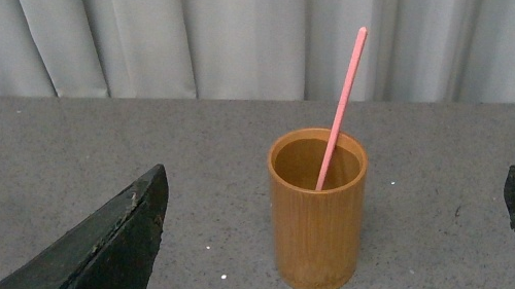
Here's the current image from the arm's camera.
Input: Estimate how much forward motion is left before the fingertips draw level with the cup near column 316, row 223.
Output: 0.148 metres
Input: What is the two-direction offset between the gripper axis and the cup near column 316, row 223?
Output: 0.009 metres right, then 0.187 metres down
